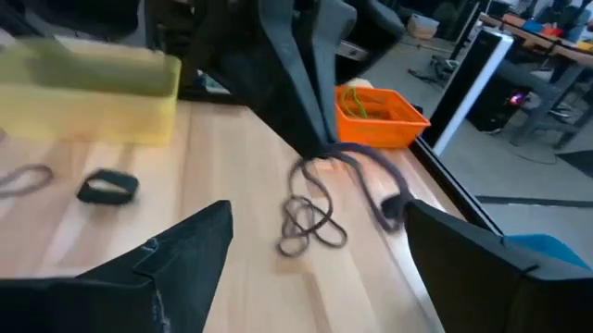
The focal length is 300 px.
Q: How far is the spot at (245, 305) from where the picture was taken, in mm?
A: 240 mm
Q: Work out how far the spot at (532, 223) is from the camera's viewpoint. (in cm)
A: 185.9 cm
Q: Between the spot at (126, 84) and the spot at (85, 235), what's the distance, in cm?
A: 24.4 cm
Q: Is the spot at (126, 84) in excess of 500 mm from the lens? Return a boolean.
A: False
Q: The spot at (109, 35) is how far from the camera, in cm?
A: 13.0 cm
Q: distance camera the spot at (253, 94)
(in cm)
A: 13.7 cm
